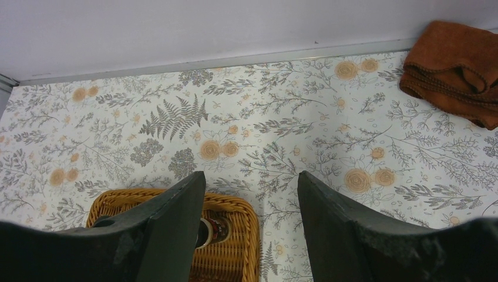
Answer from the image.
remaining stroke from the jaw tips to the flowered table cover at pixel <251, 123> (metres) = 0.25
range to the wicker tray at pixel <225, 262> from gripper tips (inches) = 12
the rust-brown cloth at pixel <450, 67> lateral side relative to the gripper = right
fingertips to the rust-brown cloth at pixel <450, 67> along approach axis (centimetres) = 24
